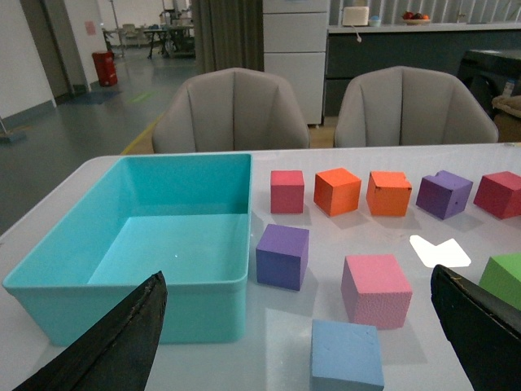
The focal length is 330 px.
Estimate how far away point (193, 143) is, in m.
0.992
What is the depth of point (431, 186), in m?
0.561
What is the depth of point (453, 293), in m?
0.089
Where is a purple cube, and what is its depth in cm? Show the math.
Pixel: (282, 256)
Edge pixels: (276, 287), (286, 226)
Apparent size = √((286 - 276)² + (287 - 226)²) = 62 px
Physical size ≈ 8.1 cm
Depth = focal length · physical size / apparent size = 330 · 8.1 / 62 = 43.1 cm
